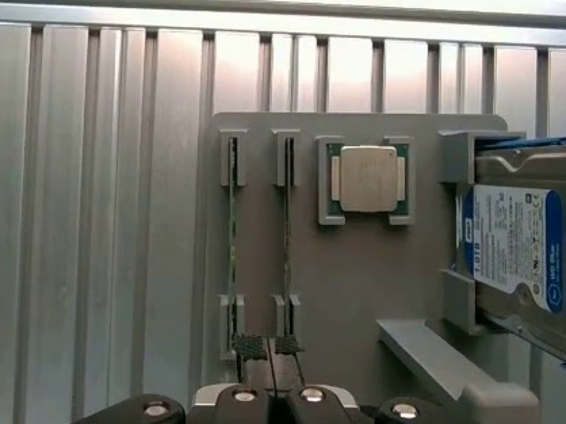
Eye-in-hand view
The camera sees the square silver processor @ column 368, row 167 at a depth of 35.1 centimeters.
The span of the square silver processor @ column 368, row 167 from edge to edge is 3.8 centimeters.
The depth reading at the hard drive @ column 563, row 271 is 24.7 centimeters.
